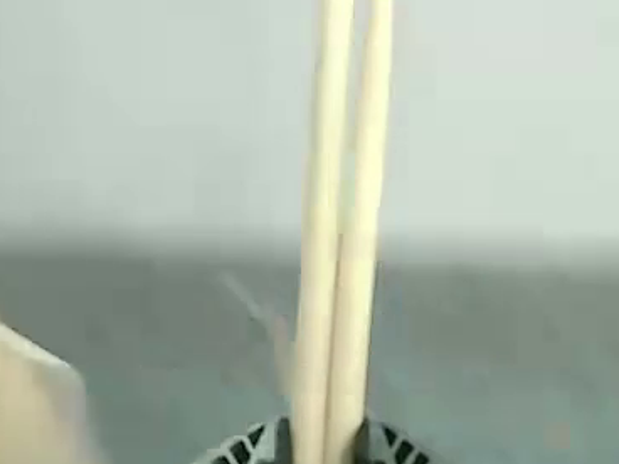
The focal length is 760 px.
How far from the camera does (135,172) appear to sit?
46.1 centimetres

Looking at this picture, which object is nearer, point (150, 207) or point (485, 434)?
point (485, 434)

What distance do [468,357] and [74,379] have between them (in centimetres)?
22.4

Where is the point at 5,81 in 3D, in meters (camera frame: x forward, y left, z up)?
(0.437, 0.164, 0.081)

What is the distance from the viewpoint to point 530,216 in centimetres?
44.1

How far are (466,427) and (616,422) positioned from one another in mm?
74

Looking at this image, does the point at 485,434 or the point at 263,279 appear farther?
the point at 263,279

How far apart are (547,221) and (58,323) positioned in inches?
12.02

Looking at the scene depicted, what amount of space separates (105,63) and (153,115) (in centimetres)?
3.6

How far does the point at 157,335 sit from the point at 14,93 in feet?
0.511

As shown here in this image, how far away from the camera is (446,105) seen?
40.9 cm

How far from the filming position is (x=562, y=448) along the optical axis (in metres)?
0.353

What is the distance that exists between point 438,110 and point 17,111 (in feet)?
0.770

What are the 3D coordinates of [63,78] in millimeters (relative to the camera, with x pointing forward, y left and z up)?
(431, 132, 82)

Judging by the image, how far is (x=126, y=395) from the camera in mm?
424

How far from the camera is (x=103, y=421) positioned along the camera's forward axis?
1.353 ft

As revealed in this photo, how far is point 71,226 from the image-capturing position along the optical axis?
0.490 m

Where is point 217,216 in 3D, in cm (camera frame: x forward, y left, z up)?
(47.1, 5.6, 0.9)

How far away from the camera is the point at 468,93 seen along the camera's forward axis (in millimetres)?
404

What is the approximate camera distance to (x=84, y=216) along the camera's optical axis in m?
0.484

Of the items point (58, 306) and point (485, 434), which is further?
point (58, 306)
